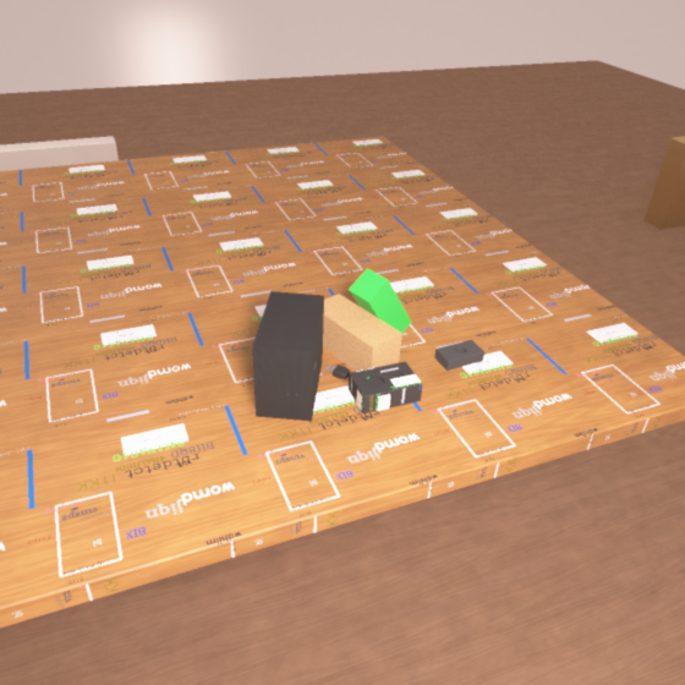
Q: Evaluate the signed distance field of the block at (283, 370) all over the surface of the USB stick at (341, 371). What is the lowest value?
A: 0.7 cm
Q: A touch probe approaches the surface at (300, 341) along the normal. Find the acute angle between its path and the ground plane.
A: 90°
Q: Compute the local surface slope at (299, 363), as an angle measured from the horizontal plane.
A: 90°
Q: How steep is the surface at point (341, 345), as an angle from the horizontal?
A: 90°
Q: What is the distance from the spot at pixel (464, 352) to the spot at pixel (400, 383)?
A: 14.2 cm
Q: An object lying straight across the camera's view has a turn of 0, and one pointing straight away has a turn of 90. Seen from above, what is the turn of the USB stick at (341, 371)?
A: 30°
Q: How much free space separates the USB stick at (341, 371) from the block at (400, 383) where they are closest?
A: 1.9 cm
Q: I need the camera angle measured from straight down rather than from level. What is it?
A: 55°
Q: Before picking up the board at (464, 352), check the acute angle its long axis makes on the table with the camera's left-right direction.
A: 25°
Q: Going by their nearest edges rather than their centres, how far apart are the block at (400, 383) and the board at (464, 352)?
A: 6.5 cm
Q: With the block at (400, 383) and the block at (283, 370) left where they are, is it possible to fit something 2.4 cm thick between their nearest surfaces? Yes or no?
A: yes
